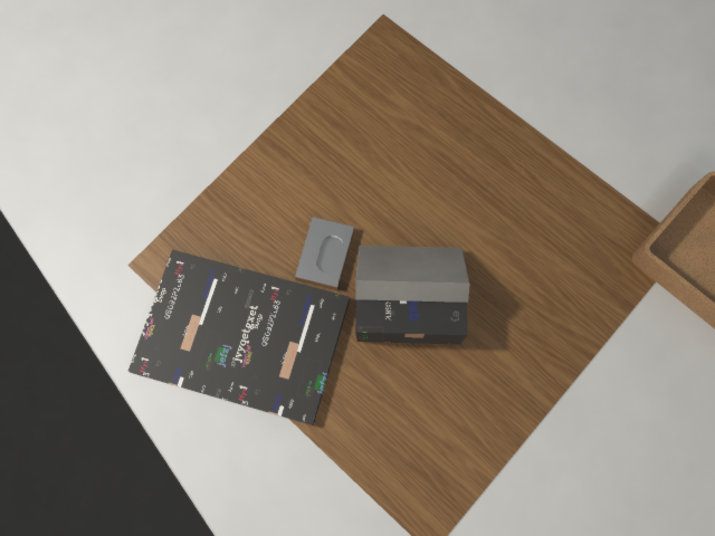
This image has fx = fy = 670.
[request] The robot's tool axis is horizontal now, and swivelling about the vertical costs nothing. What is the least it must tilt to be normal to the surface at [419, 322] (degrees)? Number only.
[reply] 90
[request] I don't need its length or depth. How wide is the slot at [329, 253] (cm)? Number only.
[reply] 2
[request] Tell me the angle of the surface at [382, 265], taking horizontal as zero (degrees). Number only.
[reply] 48
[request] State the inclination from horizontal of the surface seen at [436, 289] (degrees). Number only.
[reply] 42
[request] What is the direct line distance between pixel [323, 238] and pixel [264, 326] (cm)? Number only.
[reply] 10
